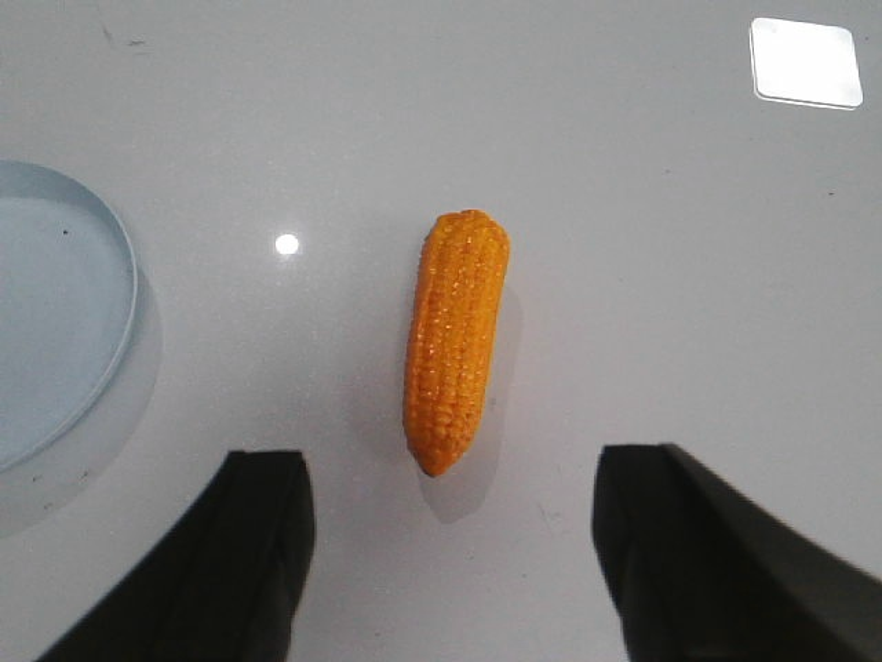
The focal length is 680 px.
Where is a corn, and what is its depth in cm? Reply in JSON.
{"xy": [463, 261], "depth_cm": 33.8}
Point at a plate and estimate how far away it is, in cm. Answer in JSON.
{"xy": [69, 275], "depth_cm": 37.4}
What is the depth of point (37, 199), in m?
0.395
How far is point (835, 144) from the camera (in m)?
0.431
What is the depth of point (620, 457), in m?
0.108
